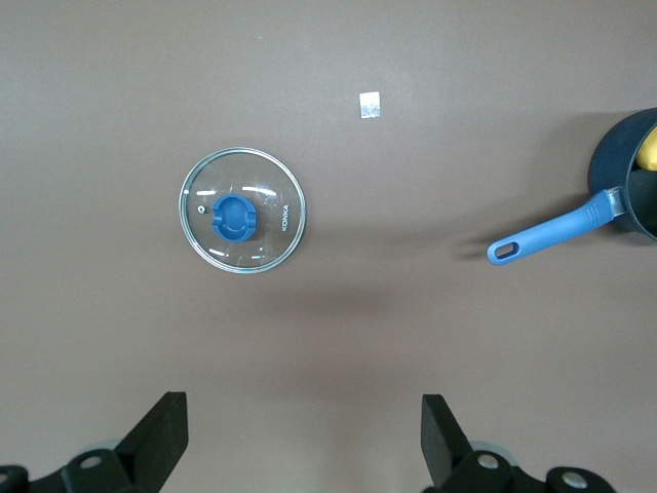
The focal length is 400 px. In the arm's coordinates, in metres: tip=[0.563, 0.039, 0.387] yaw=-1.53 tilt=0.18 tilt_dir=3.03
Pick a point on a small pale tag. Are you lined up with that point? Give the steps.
Small pale tag: at (370, 105)
Going straight down, the gripper lands at: (331, 220)
Offset right in the picture ≈ 0.053 m
Offset up in the picture ≈ 0.147 m
Picture right, in the arm's axes = (cos(yaw), sin(yaw)) = (cos(-1.53), sin(-1.53)) = (0.041, -0.999)
Picture up, in the arm's axes = (-sin(yaw), cos(yaw)) = (0.999, 0.041)
Move = offset right · picture right + offset up · picture up = 0.053 · (0.041, -0.999) + 0.147 · (0.999, 0.041) = (0.149, -0.047) m
Target = tip + move = (0.563, 0.039) + (0.149, -0.047) = (0.712, -0.008) m
Length of the move = √(0.149² + (-0.047)²) = 0.156 m
Lined up (within 0.02 m)? 0.156 ≥ 0.02, so no
